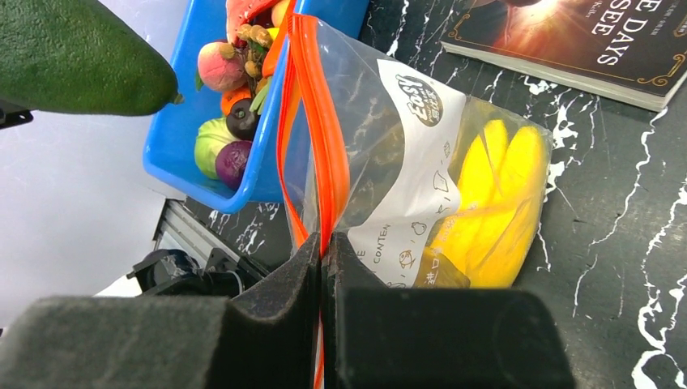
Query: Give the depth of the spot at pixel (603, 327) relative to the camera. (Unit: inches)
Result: Approximately 10.5 in.
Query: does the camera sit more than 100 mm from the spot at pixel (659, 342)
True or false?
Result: True
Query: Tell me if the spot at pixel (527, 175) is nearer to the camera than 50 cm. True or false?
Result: True
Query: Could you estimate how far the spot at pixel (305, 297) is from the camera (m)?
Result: About 0.089 m.
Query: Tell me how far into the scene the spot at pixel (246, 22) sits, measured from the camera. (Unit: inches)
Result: It's roughly 20.4 in from the lens.
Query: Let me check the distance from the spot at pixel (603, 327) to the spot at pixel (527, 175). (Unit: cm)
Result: Approximately 13.5 cm.
